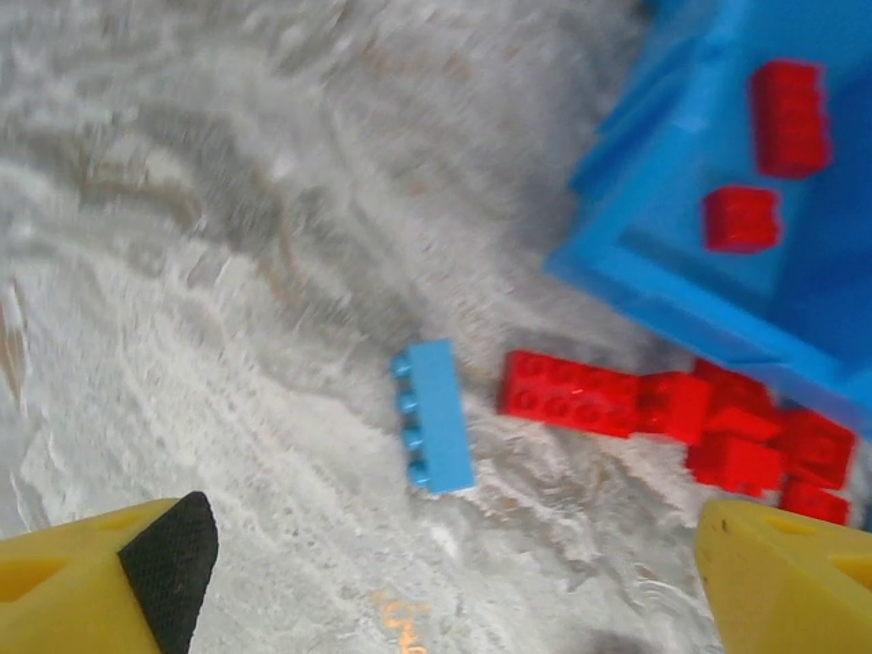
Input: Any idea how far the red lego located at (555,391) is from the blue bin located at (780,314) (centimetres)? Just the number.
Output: 14.5
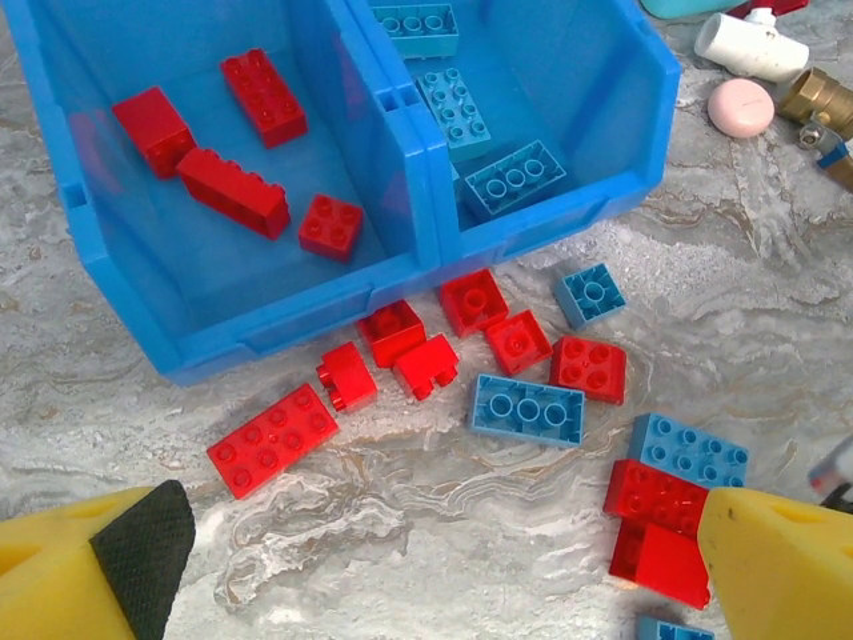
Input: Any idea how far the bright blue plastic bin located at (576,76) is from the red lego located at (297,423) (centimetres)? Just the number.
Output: 27.5
